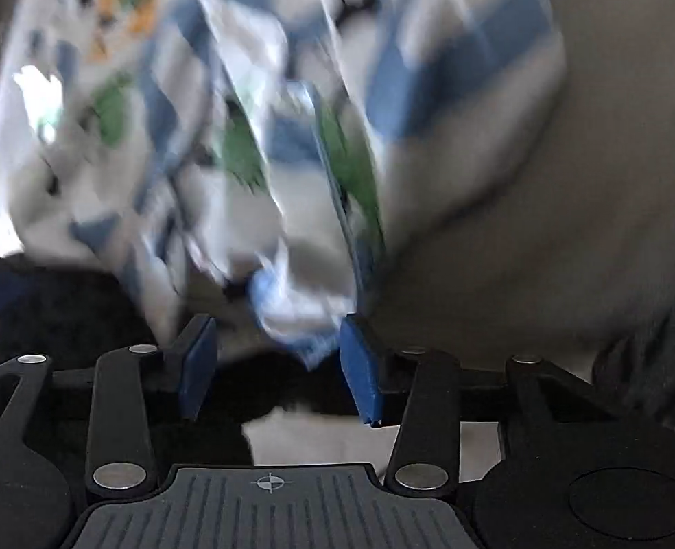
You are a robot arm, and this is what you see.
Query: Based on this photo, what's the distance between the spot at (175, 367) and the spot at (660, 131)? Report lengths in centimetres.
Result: 17.0
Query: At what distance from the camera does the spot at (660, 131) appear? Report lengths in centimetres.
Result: 14.9
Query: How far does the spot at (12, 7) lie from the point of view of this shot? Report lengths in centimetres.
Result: 63.0
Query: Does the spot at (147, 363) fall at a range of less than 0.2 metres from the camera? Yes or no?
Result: Yes
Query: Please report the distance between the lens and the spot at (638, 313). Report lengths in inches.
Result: 6.2
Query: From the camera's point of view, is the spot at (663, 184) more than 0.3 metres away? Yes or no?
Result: No
